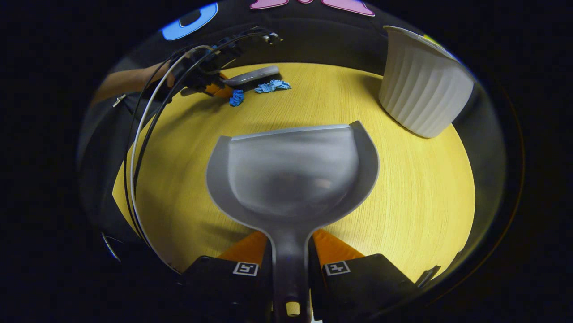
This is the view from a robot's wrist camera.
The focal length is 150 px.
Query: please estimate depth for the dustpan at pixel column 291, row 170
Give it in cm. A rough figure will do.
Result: Relative to the camera, the dustpan at pixel column 291, row 170 sits at a depth of 16 cm.
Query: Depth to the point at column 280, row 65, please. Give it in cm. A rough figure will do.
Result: Along the camera's viewing axis, the point at column 280, row 65 is 38 cm out.
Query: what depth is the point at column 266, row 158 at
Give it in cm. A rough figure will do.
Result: The point at column 266, row 158 appears at a camera distance of 17 cm.
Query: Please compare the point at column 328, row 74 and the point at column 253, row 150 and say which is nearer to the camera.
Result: Of the point at column 328, row 74 and the point at column 253, row 150, the lower depth value goes to the point at column 253, row 150.
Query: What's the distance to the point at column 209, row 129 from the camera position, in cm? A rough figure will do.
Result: From the viewpoint of this photo, the point at column 209, row 129 is 24 cm away.
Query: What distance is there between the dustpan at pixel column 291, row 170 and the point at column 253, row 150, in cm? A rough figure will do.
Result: In the real scene, the dustpan at pixel column 291, row 170 and the point at column 253, row 150 are separated by 6 cm, point to point.
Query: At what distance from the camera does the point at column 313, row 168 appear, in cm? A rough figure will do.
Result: The point at column 313, row 168 is at a depth of 16 cm.
